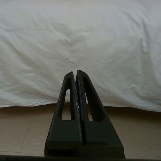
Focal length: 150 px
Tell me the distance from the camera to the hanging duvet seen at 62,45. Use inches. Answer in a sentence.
The picture puts the hanging duvet seen at 62,45 at a depth of 22.3 in.

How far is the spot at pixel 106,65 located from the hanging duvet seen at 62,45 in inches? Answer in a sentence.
The estimated distance from the hanging duvet seen at 62,45 to the spot at pixel 106,65 is 7.4 in.

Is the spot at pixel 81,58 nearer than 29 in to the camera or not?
Yes

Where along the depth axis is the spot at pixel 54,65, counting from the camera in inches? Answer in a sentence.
The distance from the camera to the spot at pixel 54,65 comes out to 23.2 in.

